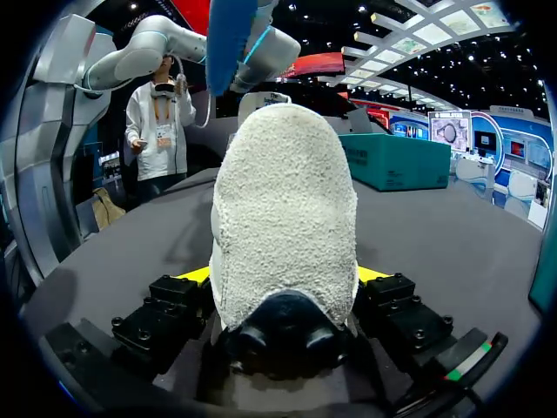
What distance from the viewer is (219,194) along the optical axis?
0.070 meters

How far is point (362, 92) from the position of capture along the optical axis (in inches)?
222.10

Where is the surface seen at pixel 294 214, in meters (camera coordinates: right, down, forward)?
(0.004, 0.005, 0.064)

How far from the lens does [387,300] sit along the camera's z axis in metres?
0.063

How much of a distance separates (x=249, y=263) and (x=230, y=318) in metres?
0.027

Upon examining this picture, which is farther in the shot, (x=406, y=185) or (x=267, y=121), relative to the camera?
(x=406, y=185)

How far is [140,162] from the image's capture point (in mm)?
818

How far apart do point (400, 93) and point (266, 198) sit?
27.441 ft

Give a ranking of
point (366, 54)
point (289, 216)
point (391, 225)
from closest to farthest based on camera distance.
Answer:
point (289, 216)
point (391, 225)
point (366, 54)

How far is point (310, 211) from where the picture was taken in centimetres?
6.5

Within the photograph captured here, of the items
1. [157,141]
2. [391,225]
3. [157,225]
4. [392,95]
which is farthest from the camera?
[392,95]

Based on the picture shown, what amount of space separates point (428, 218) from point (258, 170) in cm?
32.2

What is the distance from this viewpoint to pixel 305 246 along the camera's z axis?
0.062 metres

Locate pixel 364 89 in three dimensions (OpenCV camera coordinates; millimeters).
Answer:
(3121, -4251, 5637)

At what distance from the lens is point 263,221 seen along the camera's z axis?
6.4 centimetres

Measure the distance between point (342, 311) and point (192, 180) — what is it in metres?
0.699

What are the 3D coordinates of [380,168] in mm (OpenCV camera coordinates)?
(237, -77, 398)

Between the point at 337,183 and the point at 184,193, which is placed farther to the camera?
the point at 184,193

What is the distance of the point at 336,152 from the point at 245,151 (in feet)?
0.116

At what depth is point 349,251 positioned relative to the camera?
67 mm

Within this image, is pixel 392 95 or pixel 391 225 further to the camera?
pixel 392 95

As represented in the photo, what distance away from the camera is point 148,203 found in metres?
0.394

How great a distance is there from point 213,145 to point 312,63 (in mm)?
4946
